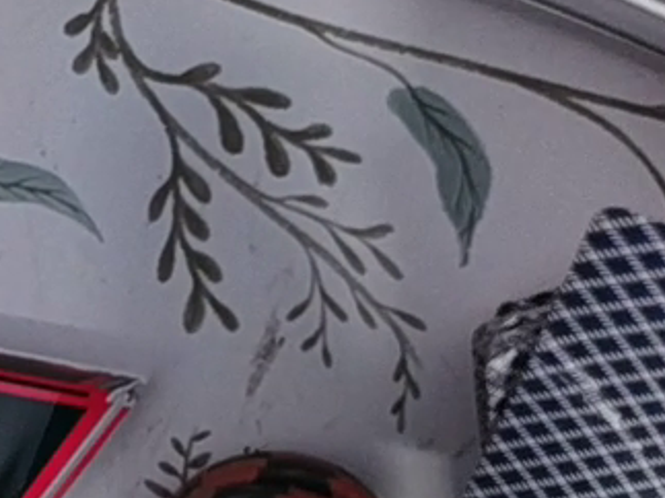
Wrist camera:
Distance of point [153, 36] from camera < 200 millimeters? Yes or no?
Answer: yes
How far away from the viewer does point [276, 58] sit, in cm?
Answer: 10.0
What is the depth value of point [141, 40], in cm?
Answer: 9.8
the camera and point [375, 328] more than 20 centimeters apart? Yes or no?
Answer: no
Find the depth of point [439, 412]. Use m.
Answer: 0.109
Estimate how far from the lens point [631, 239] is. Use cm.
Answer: 8.0
